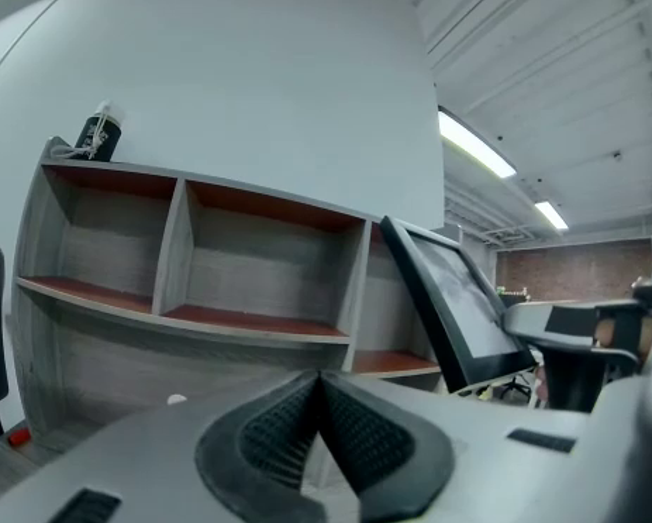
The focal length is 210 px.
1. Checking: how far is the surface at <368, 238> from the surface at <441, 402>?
about 0.311 m
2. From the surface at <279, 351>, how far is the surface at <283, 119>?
about 0.537 m
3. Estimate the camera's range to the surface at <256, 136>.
about 0.427 m
